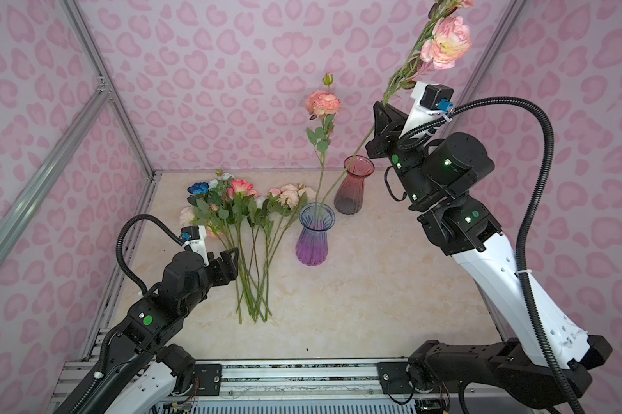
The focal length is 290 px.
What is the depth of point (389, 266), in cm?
95.5
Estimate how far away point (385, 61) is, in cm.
92.8
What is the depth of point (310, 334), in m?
0.825
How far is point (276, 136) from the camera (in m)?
1.143
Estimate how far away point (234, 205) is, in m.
1.047
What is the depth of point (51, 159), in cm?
71.6
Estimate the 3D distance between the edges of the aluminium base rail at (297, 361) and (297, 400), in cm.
8.5
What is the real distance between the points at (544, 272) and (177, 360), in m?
0.936
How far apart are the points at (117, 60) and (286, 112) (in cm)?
56.8
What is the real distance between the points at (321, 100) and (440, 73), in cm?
49.5
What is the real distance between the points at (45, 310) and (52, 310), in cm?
2.5
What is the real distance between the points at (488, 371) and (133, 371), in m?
0.581
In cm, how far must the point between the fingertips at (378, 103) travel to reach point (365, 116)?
3.2
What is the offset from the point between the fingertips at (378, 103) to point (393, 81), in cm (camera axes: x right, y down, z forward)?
1.1, -2.3, -4.5
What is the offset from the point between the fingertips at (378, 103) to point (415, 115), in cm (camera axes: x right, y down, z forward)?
2.6, 4.8, -9.3
